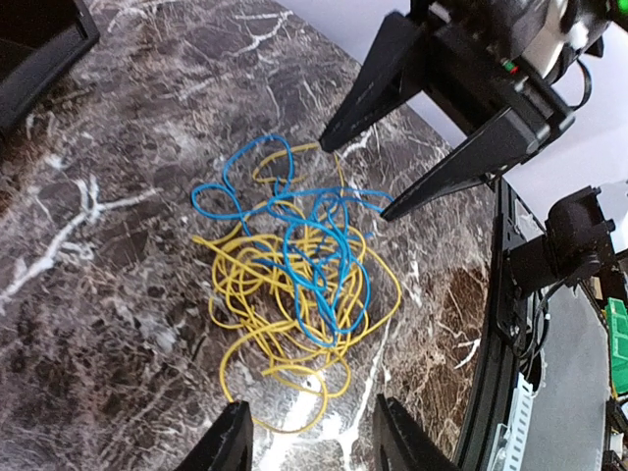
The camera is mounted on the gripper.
- Give me the side offset to the marble, measured from the fingertips.
A) right: 10.6 cm
B) left: 10.6 cm
- B)
- how far ahead of the gripper tips is the marble along its axis
A) 11.0 cm
B) 22.8 cm
C) 5.3 cm
- C)
